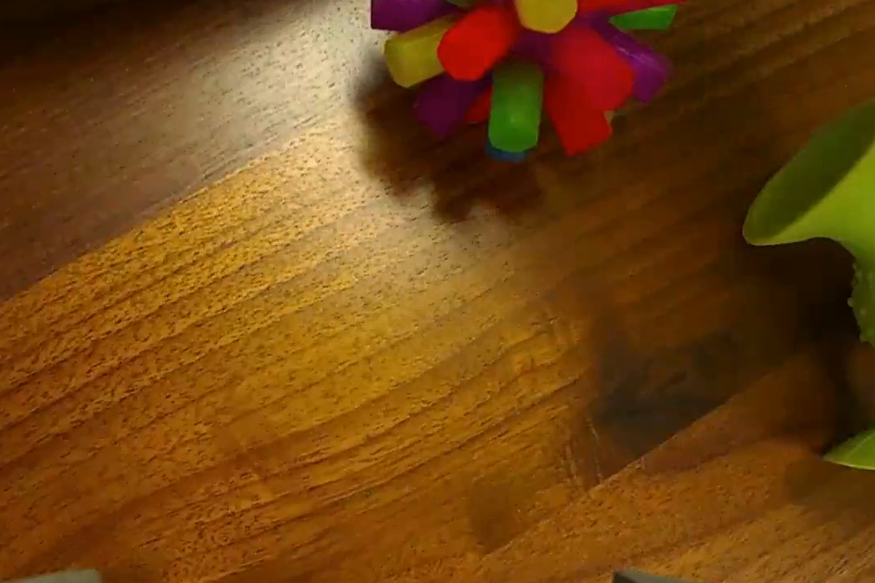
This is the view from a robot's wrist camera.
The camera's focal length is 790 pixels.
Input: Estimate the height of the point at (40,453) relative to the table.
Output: around 0.000 m
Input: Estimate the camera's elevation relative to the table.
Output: around 0.213 m
